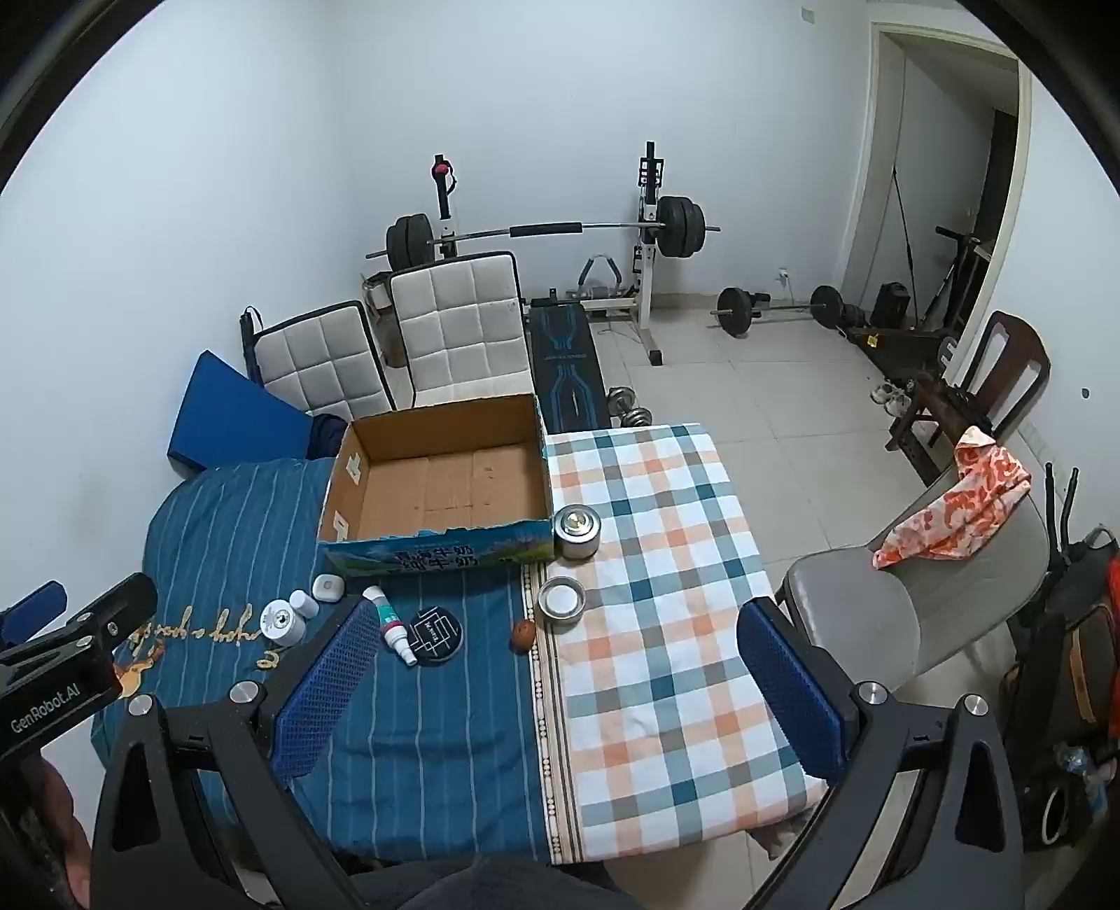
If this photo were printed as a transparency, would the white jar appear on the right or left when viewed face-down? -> right
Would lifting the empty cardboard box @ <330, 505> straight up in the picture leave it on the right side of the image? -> no
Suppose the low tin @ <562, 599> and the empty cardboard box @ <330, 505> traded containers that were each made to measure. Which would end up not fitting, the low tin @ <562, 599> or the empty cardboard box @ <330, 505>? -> the empty cardboard box
